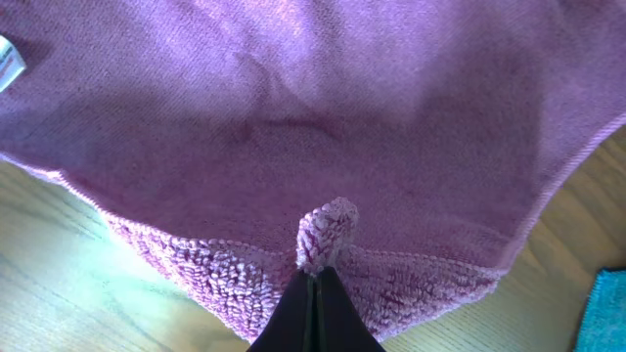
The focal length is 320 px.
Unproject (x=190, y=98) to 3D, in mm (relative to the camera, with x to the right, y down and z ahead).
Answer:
(-70, -45, 186)

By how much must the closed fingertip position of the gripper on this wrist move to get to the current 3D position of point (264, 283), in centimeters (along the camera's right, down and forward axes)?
(-1.5, 0.1, 1.1)

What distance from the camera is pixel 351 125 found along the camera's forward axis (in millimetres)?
189

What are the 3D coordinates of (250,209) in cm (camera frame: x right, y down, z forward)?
(-3.7, 2.2, 19.7)

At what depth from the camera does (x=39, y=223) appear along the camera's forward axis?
23.0cm

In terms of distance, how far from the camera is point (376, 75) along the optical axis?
178mm

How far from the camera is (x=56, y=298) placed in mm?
259

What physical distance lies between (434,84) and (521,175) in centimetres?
8.0

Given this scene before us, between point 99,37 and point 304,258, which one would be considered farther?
point 99,37

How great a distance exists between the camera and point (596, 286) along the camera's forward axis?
0.764 ft

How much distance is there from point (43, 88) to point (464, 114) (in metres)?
0.248

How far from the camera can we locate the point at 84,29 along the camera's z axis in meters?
0.175

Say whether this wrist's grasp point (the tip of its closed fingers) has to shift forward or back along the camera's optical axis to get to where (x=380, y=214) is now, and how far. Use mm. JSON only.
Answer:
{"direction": "forward", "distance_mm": 103}

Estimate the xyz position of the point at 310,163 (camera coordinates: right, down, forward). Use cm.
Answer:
(0.0, -0.7, 19.5)

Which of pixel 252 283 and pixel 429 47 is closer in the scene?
pixel 252 283

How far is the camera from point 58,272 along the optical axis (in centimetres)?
24.8

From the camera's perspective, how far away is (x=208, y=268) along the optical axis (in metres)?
0.108

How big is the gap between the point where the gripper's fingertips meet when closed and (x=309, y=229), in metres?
0.018

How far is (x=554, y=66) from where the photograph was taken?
0.174 m

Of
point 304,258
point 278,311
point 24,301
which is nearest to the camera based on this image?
point 278,311

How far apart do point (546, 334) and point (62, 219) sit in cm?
38.6

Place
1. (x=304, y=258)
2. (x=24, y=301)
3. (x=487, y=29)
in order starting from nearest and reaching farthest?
(x=304, y=258)
(x=487, y=29)
(x=24, y=301)

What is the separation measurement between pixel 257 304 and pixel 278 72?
0.125m

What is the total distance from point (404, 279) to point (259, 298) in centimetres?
5.1

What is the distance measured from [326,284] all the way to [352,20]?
5.58 inches

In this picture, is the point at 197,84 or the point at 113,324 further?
the point at 113,324

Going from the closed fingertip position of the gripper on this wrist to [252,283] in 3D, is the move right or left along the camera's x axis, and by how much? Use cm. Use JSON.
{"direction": "left", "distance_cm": 1.9}
